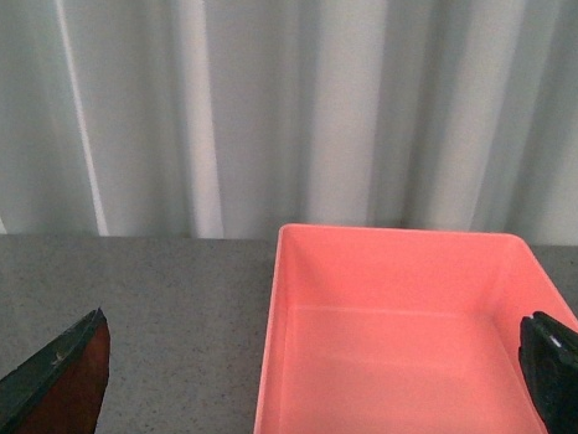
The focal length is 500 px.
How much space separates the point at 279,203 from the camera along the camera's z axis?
68.4 cm

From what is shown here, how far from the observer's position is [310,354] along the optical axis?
0.487 meters

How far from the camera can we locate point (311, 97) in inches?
23.48

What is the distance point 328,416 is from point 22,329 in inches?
13.14

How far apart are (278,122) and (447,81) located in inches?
8.12

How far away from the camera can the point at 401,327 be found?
0.525m

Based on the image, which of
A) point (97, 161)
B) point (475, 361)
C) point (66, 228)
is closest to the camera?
point (475, 361)

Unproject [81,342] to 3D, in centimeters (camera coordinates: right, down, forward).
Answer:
(-3.7, 2.2, 8.6)

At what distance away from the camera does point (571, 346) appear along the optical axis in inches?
3.43

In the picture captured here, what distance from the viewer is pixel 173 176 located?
681mm

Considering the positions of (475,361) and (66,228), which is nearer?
(475,361)

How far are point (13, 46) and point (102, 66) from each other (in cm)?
11.9

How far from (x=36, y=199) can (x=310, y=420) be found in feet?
1.639

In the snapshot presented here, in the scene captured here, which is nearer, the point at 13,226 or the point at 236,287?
the point at 236,287

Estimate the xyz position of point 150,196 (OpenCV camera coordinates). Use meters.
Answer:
(-0.194, -0.029, 0.684)

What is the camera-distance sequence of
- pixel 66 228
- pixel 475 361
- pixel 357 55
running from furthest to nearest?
1. pixel 66 228
2. pixel 357 55
3. pixel 475 361

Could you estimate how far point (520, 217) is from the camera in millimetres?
696

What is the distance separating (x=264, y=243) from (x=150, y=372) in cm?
25.2

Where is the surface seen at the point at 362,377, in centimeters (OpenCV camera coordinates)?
(6.8, 15.0, 46.5)

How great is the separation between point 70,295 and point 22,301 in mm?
53

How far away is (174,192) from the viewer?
0.693 meters

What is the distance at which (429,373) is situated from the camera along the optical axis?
47.1cm

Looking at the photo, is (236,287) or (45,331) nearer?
(45,331)
